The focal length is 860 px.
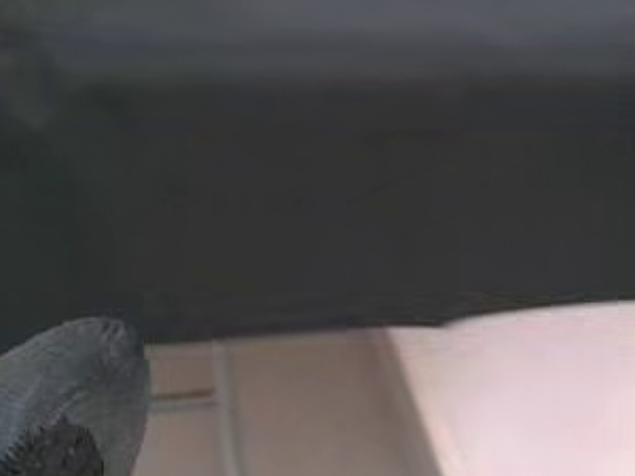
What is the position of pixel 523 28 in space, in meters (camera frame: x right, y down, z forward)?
(0.072, -0.073, 0.298)

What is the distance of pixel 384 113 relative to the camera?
0.940 ft

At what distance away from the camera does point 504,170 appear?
0.313 metres

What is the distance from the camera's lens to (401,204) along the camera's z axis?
312mm

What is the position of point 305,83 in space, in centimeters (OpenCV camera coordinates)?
(-0.3, -4.9, 27.4)

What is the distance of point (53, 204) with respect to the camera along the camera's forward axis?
11.03 inches

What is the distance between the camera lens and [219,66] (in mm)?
267

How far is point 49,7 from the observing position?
0.836ft

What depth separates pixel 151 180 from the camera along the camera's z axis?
0.284 metres

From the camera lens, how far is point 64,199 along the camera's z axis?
28.0 cm

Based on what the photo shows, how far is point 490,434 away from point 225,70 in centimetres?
58.7

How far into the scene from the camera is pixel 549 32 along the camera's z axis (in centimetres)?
30.0

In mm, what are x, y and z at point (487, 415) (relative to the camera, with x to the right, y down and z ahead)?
(155, 162, 772)
